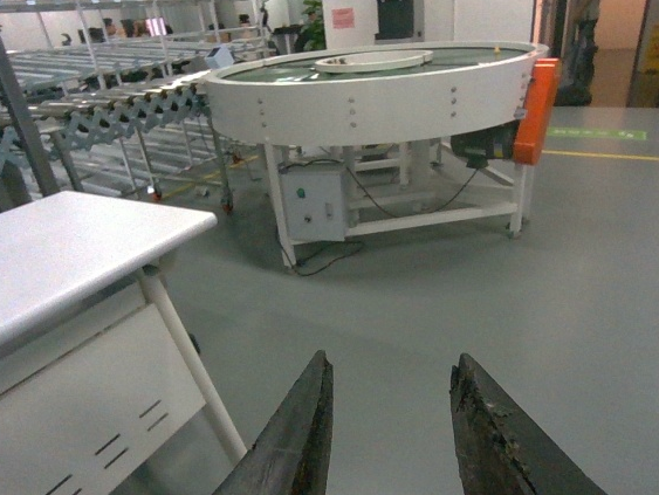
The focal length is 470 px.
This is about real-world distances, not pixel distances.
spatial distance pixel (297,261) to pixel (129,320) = 146.9 centimeters
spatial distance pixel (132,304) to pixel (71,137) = 161.9 centimeters
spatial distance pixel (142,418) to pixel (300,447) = 95.4 centimeters
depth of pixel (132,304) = 91.2 centimeters
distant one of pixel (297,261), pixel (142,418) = pixel (297,261)
